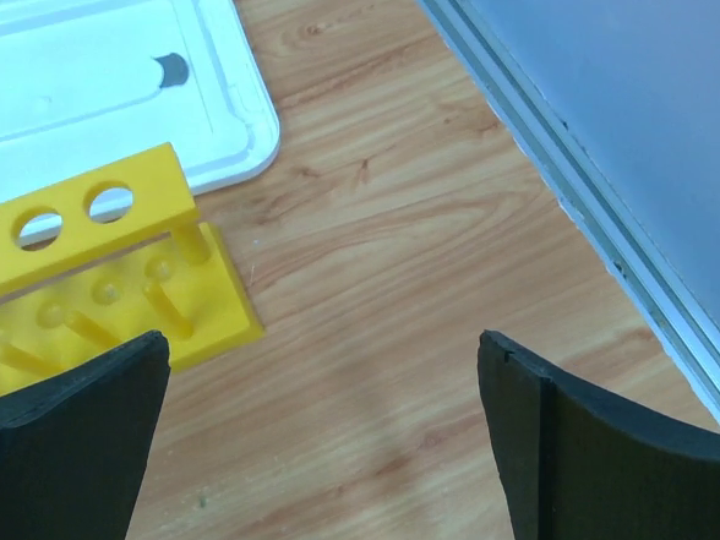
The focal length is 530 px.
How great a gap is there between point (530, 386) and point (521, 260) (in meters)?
0.228

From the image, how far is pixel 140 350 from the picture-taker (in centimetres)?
12.6

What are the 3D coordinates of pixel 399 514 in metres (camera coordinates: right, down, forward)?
(0.020, 0.125, 0.267)

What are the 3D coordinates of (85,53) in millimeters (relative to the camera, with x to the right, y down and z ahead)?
(-198, -156, 371)

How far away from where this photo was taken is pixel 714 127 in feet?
1.013

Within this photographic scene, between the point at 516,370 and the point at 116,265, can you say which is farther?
the point at 116,265

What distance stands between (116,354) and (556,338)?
254 mm

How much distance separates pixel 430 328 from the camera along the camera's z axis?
1.005 ft

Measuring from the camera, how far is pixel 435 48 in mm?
389

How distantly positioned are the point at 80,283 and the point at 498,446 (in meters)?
0.255

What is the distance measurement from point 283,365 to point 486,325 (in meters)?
0.119

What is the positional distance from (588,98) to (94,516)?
0.402 meters

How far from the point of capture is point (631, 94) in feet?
1.154

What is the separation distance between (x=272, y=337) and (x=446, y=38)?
262 mm

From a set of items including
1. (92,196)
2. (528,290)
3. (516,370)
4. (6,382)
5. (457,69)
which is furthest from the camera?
(457,69)

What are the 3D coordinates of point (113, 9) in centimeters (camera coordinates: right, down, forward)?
(-18.5, -19.5, 38.7)

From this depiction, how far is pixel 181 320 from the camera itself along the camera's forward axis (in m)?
0.267

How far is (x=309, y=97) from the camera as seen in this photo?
36.7 cm

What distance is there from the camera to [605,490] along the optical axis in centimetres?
7.8

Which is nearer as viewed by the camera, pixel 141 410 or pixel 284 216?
pixel 141 410

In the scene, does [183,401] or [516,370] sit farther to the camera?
[183,401]

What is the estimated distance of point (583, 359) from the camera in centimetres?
30.3

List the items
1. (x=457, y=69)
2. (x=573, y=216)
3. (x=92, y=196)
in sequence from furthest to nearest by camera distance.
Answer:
1. (x=457, y=69)
2. (x=573, y=216)
3. (x=92, y=196)
